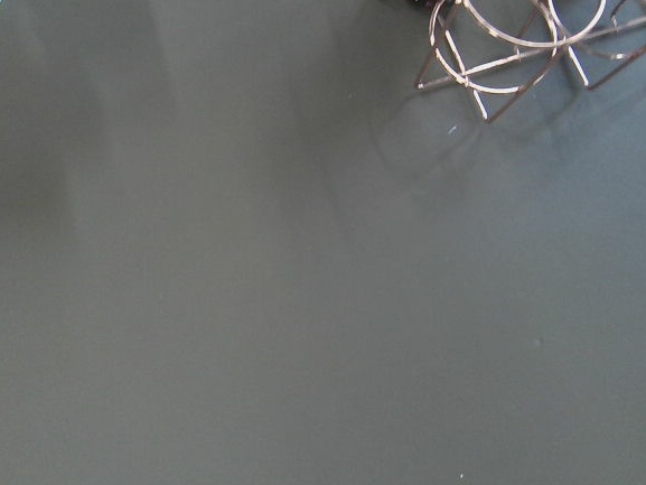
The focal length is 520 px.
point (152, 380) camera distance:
35 centimeters
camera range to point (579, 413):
37 centimeters
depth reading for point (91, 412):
34 centimeters
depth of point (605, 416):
37 centimeters
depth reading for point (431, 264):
38 centimeters
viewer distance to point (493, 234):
39 centimeters
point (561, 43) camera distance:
31 centimeters
